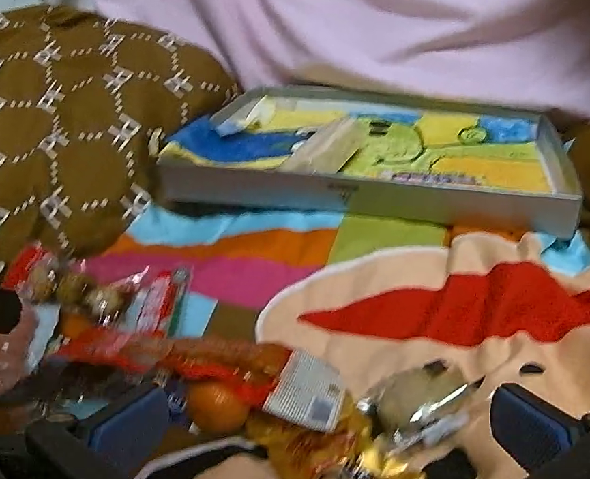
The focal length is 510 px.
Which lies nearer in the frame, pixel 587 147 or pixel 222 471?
pixel 222 471

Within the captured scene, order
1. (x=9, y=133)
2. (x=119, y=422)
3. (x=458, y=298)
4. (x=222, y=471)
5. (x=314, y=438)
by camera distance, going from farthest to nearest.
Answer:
(x=9, y=133), (x=458, y=298), (x=314, y=438), (x=222, y=471), (x=119, y=422)

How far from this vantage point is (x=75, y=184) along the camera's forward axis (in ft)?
1.391

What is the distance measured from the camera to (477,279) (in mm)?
317

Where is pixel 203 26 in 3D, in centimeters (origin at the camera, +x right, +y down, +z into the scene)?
(-12.1, -27.7, 61.1)

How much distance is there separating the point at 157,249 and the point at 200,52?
0.865 feet

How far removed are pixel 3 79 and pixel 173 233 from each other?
10.66 inches

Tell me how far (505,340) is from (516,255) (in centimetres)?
6.6

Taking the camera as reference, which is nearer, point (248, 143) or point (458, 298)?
point (458, 298)

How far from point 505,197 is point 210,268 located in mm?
217

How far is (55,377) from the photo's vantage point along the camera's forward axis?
0.257m

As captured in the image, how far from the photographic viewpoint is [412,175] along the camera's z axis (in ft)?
1.438

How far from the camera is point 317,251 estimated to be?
1.194 ft

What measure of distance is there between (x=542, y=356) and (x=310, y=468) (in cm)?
14.8

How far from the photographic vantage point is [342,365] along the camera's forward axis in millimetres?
307

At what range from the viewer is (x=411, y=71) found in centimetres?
55.8

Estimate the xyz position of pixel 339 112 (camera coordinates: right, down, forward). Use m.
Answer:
(0.052, -0.152, 0.593)

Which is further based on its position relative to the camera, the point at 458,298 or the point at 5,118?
the point at 5,118

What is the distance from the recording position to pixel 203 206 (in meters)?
0.466

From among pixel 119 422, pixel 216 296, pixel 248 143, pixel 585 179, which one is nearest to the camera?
pixel 119 422

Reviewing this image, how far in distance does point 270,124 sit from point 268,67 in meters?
0.083

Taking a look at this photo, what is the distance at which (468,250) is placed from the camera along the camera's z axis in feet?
1.096

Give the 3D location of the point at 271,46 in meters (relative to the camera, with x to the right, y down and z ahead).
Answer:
(-0.031, -0.239, 0.595)
